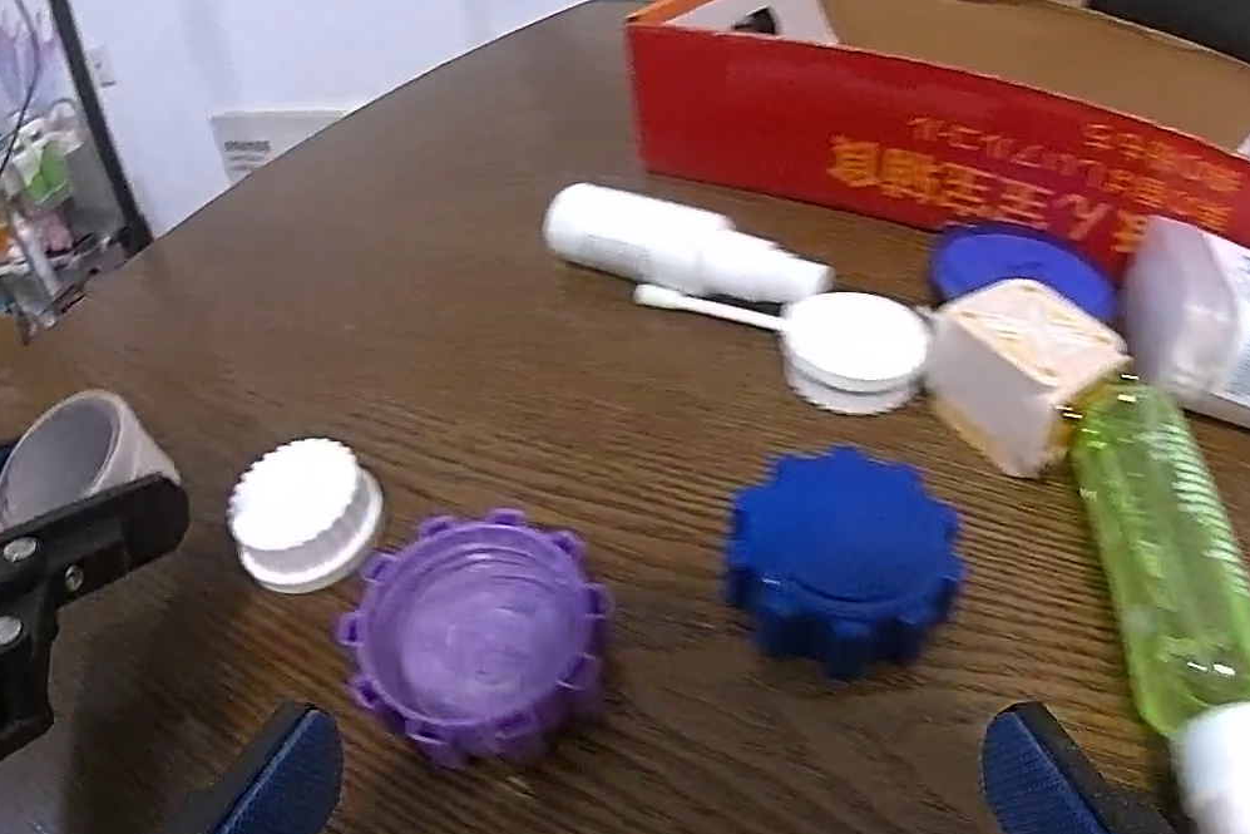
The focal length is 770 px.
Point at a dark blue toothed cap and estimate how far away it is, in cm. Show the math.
Position in the image: (843, 561)
Endpoints: (727, 528), (956, 597)
Size in pixels = √((956 − 727)² + (597 − 528)²) = 239 px
Real size ≈ 5.1 cm
Distance = focal length × real size / size in pixels = 770 × 5.1 / 239 = 16.4 cm
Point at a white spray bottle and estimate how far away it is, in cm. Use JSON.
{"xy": [665, 245], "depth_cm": 23.3}
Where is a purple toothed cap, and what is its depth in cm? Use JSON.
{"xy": [479, 640], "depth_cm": 14.7}
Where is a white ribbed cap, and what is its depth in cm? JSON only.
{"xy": [310, 514], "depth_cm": 17.1}
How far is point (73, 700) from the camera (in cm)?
15.2
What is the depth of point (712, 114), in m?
0.280
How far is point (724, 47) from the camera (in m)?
0.255
